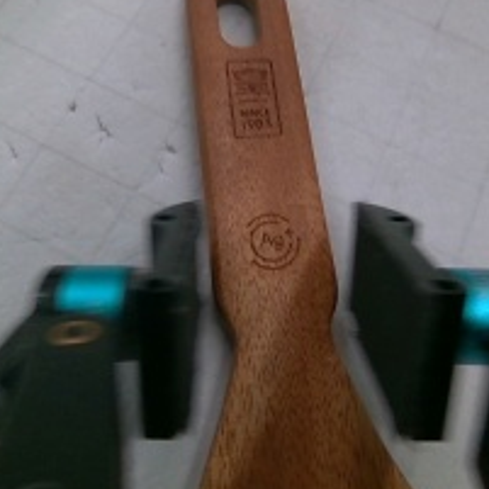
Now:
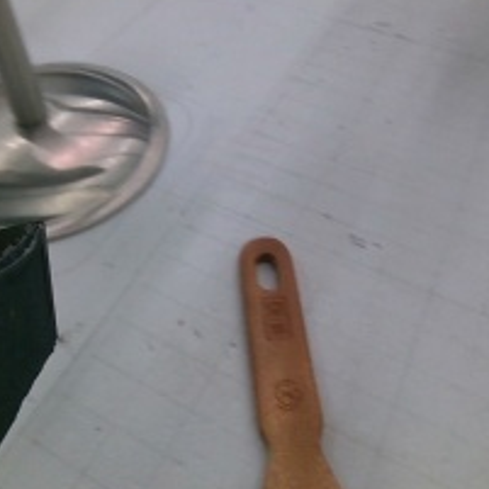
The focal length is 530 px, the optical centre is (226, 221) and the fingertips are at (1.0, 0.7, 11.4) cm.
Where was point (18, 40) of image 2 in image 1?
out of view
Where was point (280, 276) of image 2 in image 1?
[262, 23]
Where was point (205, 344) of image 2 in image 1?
[119, 146]
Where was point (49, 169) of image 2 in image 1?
out of view
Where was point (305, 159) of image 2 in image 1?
out of view
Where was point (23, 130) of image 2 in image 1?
out of view
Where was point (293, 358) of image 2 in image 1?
[283, 174]
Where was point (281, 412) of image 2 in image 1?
[259, 274]
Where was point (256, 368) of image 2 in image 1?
[214, 191]
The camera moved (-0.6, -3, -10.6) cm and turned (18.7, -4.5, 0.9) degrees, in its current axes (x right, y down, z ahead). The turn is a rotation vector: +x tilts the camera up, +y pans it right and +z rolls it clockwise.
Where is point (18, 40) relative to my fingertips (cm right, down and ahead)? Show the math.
In image 1: out of view, so can't triangulate
Depth by eye ≈ 25.3 cm
Right of the camera = (x − centre x) × depth ÷ focal length = (18 − 226) × 25.3 ÷ 530 = -9.9 cm
Down from the camera = (y − centre y) × depth ÷ focal length = (40 − 221) × 25.3 ÷ 530 = -8.6 cm
Offset = (right, down, depth) − fingertips = (-9.9, -8.6, 25.3) − (1.0, 0.7, 11.4) = (-10.9, -9.3, 13.9) cm
Between the fingers? no
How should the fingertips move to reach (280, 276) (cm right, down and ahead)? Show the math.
In image 1: (262, 23)
Lens distortion: small
Without the rotation = (262, 23) rotated by (-18.7, 4.5, -0.9) degrees = (299, 203)
Parallax in y = 203 − 276 = -73 px
Pixels from centre = 203 − 221 = -18 px
Depth = (focal length × move down − pixels from centre × move ahead) ÷ parallax = (530 × (-3) − (-18) × (-10.6)) ÷ (-73) = (-1590 − 190.8) ÷ (-73) = -1780.8 ÷ (-73) = 24.4 cm
Right of the camera = (x − centre x) × depth ÷ focal length = (280 − 226) × 24.4 ÷ 530 = 2.5 cm
Down from the camera = (y − centre y) × depth ÷ focal length = (276 − 221) × 24.4 ÷ 530 = 2.5 cm
Offset = (right, down, depth) − fingertips = (2.5, 2.5, 24.4) − (1.0, 0.7, 11.4) = (1.5, 1.8, 13.0) cm
Between the fingers? no
